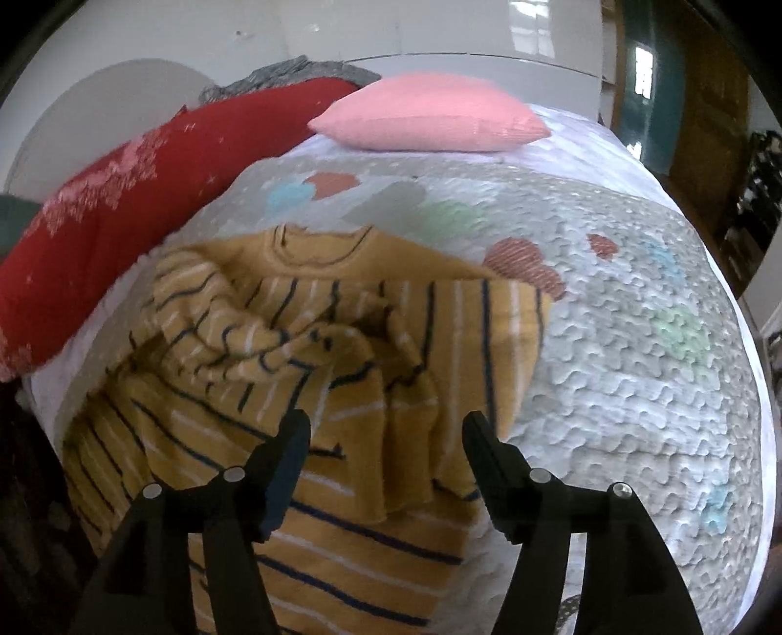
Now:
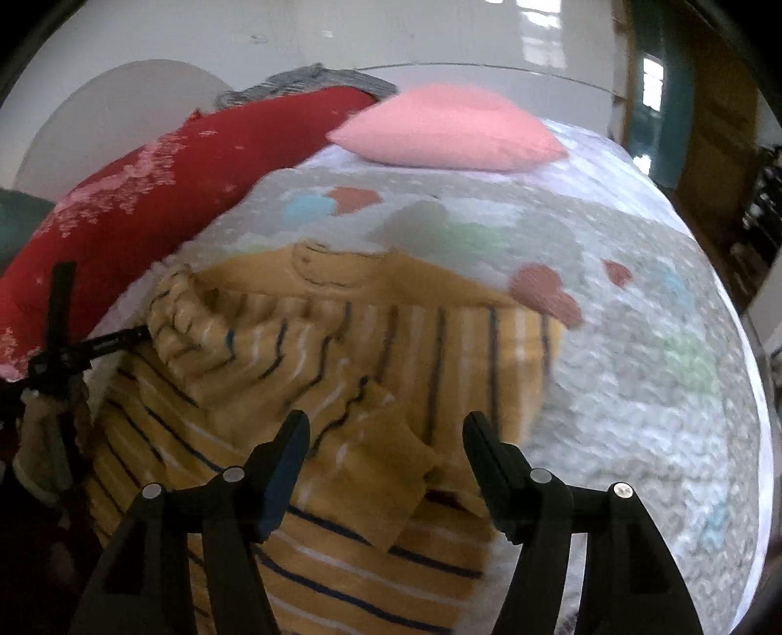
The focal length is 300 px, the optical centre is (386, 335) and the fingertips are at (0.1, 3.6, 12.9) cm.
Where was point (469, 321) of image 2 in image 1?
[459, 296]
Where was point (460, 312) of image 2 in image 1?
[449, 287]
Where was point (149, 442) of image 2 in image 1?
[133, 431]
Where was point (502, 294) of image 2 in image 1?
[481, 267]
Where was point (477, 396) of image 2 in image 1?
[468, 374]
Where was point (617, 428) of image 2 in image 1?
[605, 402]
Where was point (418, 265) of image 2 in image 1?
[396, 243]
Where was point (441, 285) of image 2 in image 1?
[419, 260]
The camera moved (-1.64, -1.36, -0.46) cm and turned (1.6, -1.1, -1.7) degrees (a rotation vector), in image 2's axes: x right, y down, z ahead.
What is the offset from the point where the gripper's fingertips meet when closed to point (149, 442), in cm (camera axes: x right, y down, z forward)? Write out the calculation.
Same point in image 1: (133, 431)
Lens distortion: too large to triangulate
Estimated depth ≈ 19.3 cm
Right of the camera ≈ -21.1 cm
Down from the camera ≈ 9.6 cm
From the fingertips = (right, down, depth) - fingertips = (-21.1, 9.6, 19.3) - (0.1, 3.6, 12.9) = (-21.2, 6.0, 6.4) cm
Is that point where the fingertips would close? no
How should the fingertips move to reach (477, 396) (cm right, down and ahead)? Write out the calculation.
Same point in image 1: (468, 374)
Lens distortion: too large to triangulate
Estimated depth ≈ 19.9 cm
Right of the camera ≈ 6.3 cm
Down from the camera ≈ 4.2 cm
From the fingertips = (right, down, depth) - fingertips = (6.3, 4.2, 19.9) - (0.1, 3.6, 12.9) = (6.2, 0.6, 7.0) cm
Is that point where the fingertips would close? no
